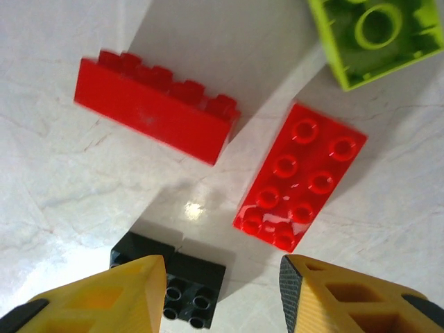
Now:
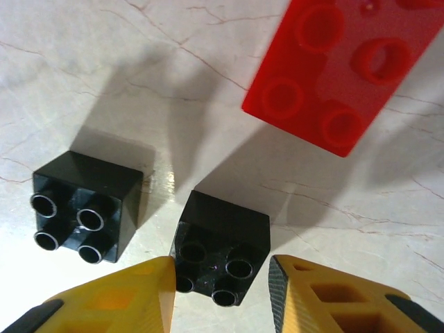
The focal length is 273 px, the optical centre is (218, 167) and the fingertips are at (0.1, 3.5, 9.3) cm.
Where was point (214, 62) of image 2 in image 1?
[219, 189]
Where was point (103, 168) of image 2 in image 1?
[150, 245]
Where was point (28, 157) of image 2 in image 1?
[102, 233]
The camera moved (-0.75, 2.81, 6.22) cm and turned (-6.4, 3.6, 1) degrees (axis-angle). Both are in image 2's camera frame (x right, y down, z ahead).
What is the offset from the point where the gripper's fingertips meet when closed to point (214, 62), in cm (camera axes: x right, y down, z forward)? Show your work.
Same point in image 1: (219, 189)
Lens distortion: small
Corrected for the turn = (219, 189) rotated by (6.4, -3.6, -1) degrees = (202, 159)
Parallax in y = 159 - 62 = 97 px
Pixels from centre = 159 - 167 = -8 px
Depth = (focal length * move down - pixels from centre * move ahead) / parallax = (273 * 2.81 - (-8) * 6.22) / 97 = (767.13 - (-49.76)) / 97 = 816.89 / 97 = 8.4 cm
Right of the camera = (x - centre x) * depth / focal length = (214 - 218) * 8.4 / 273 = -0.1 cm
Down from the camera = (y - centre y) * depth / focal length = (62 - 167) * 8.4 / 273 = -3.2 cm
From the fingertips = (right, down, depth) - fingertips = (-0.1, -3.2, 8.4) - (0.1, 3.5, 9.3) = (-0.2, -6.7, -0.9) cm
Would the fingertips close on that exact spot? no
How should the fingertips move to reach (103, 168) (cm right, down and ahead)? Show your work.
Same point in image 1: (150, 245)
Lens distortion: small
Corrected for the turn = (150, 245) rotated by (6.4, -3.6, -1) degrees = (135, 215)
Parallax in y = 215 - 168 = 47 px
Pixels from centre = 215 - 167 = 48 px
Depth = (focal length * move down - pixels from centre * move ahead) / parallax = (273 * 2.81 - 48 * 6.22) / 47 = (767.13 - 298.56) / 47 = 468.57 / 47 = 10.0 cm
Right of the camera = (x - centre x) * depth / focal length = (103 - 218) * 10.0 / 273 = -4.2 cm
Down from the camera = (y - centre y) * depth / focal length = (168 - 167) * 10.0 / 273 = 0.0 cm
From the fingertips = (right, down, depth) - fingertips = (-4.2, 0.0, 10.0) - (0.1, 3.5, 9.3) = (-4.3, -3.5, 0.7) cm
Would the fingertips close on that exact spot? no
